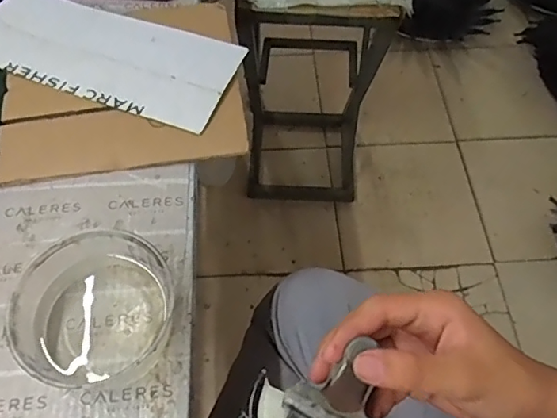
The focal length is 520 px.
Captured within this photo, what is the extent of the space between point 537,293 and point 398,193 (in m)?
0.426

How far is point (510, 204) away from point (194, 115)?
1160 mm

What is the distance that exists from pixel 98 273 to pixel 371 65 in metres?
0.835

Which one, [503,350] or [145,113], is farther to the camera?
[145,113]

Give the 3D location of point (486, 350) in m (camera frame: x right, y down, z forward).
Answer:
(0.119, 0.081, 0.306)

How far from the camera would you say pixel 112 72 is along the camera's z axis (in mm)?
555

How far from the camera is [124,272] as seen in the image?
44.9 cm

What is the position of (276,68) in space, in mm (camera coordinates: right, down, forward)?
(-6, -462, 1683)

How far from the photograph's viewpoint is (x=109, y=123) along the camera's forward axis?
0.530m

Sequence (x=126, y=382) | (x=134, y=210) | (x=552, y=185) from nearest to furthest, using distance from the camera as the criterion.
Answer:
(x=126, y=382)
(x=134, y=210)
(x=552, y=185)

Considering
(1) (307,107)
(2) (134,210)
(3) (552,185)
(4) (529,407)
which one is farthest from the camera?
(1) (307,107)

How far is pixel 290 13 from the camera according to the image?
0.907m

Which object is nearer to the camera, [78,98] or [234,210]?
[78,98]

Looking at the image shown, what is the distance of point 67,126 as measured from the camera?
529mm

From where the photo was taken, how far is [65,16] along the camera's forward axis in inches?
23.70

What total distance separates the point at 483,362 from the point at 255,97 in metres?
1.113

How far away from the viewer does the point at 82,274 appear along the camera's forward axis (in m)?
0.444

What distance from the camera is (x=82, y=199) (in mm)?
493

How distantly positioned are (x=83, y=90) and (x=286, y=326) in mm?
357

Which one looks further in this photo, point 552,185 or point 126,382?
point 552,185

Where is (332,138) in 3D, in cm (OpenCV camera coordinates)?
(16.0, -21.1, 153.6)

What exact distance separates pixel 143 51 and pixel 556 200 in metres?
1.229

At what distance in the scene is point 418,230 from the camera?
1424 mm
